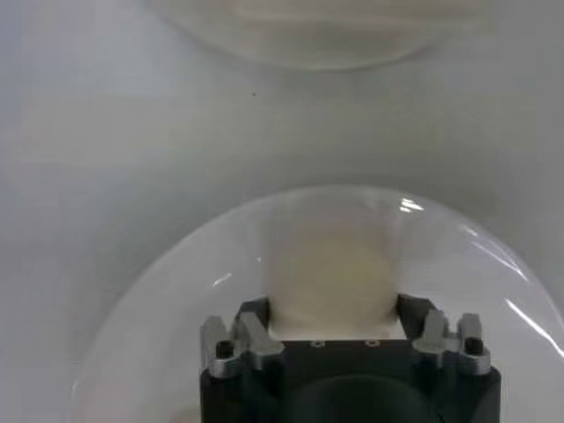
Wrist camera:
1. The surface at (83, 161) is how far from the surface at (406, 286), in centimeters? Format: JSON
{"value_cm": 21.5}
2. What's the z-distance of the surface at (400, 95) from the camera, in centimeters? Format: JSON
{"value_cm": 24.9}
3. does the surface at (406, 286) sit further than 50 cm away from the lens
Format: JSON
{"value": false}
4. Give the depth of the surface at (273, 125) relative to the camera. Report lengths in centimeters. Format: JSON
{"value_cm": 24.7}
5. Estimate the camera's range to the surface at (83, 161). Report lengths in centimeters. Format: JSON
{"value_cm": 24.6}
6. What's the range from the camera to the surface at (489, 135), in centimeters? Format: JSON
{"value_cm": 24.8}
